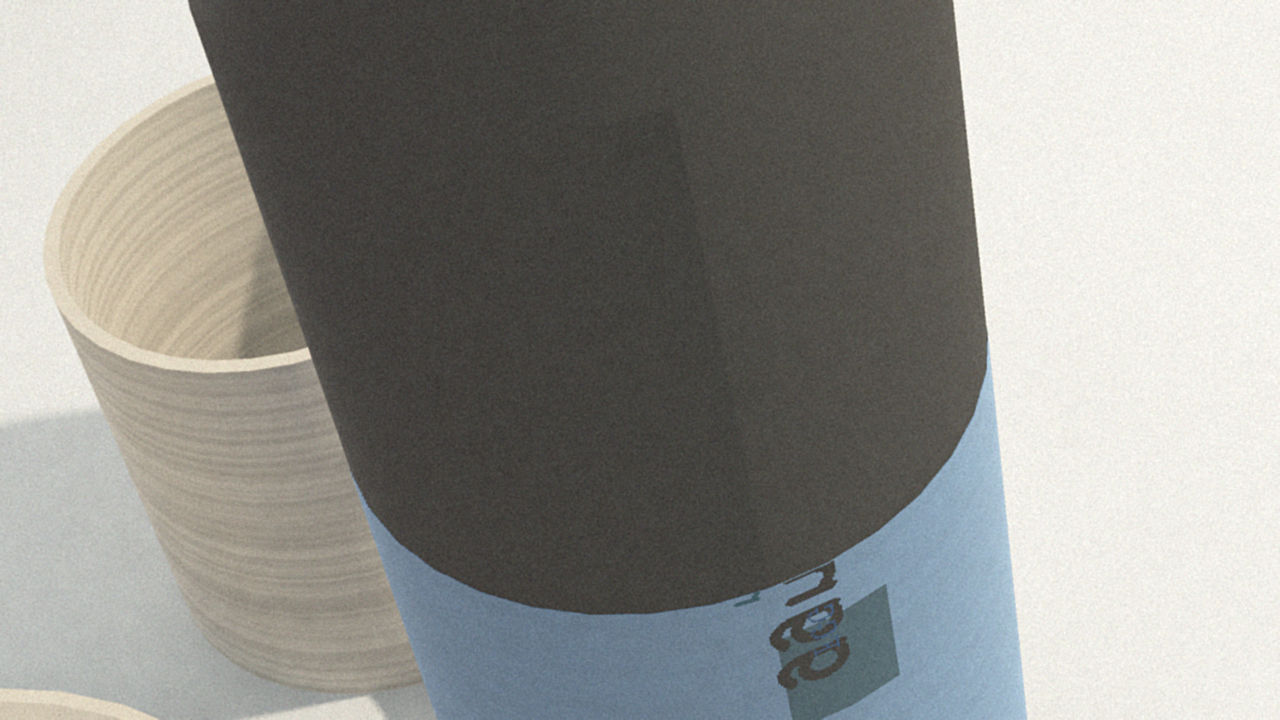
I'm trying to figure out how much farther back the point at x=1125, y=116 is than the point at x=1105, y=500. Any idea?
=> ~3.2 in
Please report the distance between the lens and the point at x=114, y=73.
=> ~27.4 in
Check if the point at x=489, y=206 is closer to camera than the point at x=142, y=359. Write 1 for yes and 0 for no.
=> 1
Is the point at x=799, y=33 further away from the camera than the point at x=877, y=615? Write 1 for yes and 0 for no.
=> 0
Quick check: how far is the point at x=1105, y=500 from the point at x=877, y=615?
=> ~8.0 in
